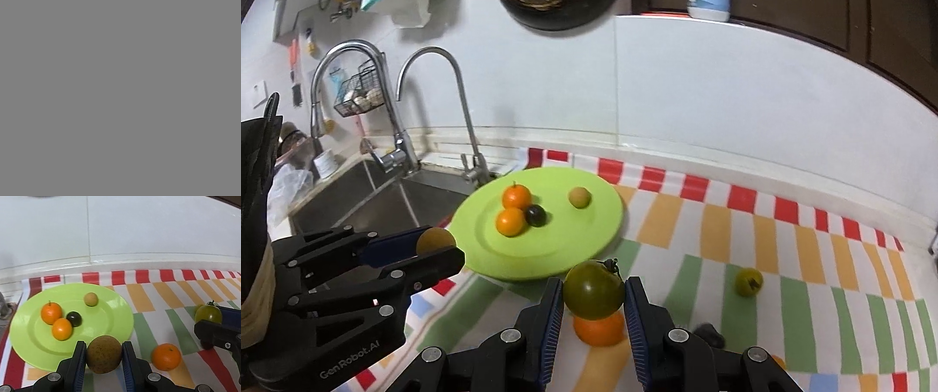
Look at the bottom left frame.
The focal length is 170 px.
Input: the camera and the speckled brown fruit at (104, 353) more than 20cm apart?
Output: nope
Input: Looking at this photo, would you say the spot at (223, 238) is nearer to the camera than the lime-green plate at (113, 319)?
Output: nope
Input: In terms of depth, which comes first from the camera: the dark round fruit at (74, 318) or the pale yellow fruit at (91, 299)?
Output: the dark round fruit
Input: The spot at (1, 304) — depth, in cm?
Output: 29.3cm
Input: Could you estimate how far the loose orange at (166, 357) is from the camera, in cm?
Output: 20.5cm
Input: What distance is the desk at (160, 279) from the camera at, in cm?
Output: 44.1cm
